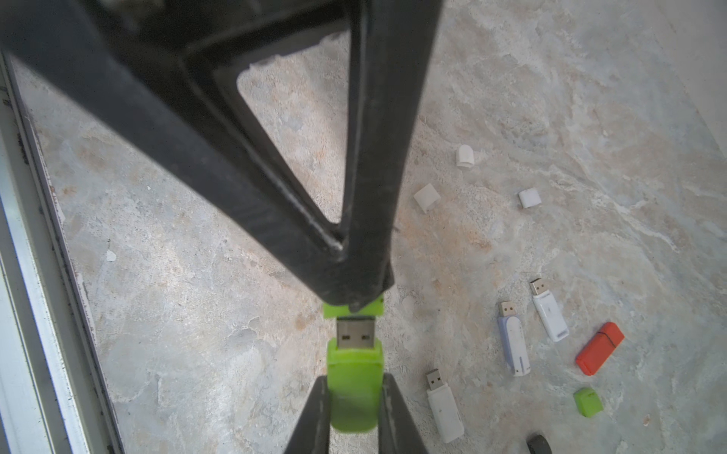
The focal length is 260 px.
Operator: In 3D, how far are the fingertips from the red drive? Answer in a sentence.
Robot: The red drive sits 288 mm from the gripper's fingertips.
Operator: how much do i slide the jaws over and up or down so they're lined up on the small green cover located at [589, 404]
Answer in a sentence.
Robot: The in-plane displacement between the gripper axis and the small green cover located at [589, 404] amounts to 213 mm to the right and 139 mm down.
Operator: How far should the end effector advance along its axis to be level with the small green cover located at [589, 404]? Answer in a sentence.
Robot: Moving straight along its axis, the tool tip reaches the level of the small green cover located at [589, 404] after 83 mm.
